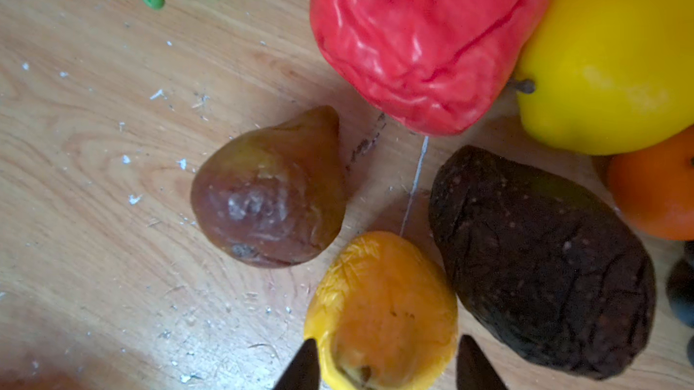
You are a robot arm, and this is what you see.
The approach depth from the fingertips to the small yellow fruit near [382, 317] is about 0.011 m.
